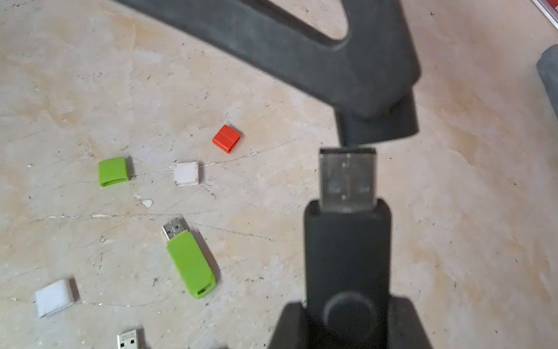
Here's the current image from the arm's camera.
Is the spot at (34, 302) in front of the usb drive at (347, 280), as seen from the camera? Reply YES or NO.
NO
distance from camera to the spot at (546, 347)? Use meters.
0.319 m
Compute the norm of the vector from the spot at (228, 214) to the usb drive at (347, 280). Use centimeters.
25.0 cm
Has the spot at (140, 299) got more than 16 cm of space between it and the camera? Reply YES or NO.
YES
